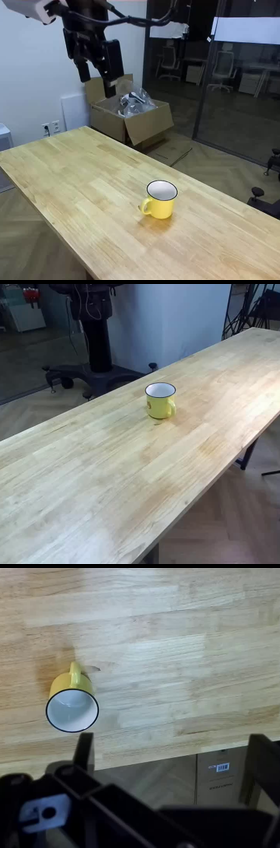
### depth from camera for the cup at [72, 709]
~57.5 centimetres

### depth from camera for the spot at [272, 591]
~56.7 centimetres

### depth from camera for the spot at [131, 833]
~7.6 centimetres

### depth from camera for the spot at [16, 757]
~64.5 centimetres

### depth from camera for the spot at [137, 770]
~172.1 centimetres

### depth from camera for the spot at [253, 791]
~185.7 centimetres

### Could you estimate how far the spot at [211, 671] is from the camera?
~63.6 centimetres

